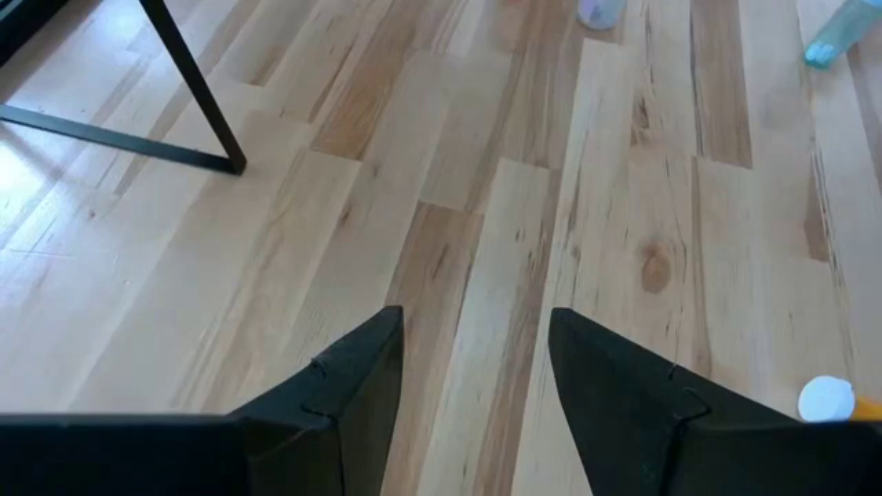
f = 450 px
Tell me how to nudge the arm so it's aiming right at the pale teal bottle at (x=844, y=26). I need it in m. Tell me briefly.

0.293 meters to the right and 0.101 meters up, then it's aligned.

how much further does the gripper need to advance to be level with the pale teal bottle at (x=844, y=26)
I need it in m. Tell me briefly.

I'd say 0.280 meters.

How far is it from the fingertips to the white cap at (x=828, y=393) in m? Tell me briefly.

Roughly 0.227 meters.

